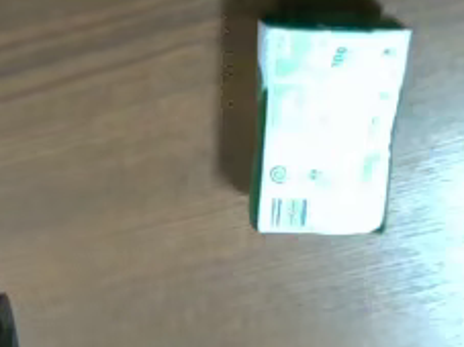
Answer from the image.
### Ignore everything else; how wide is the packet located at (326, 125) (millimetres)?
52 millimetres

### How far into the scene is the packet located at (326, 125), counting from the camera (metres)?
0.259 metres

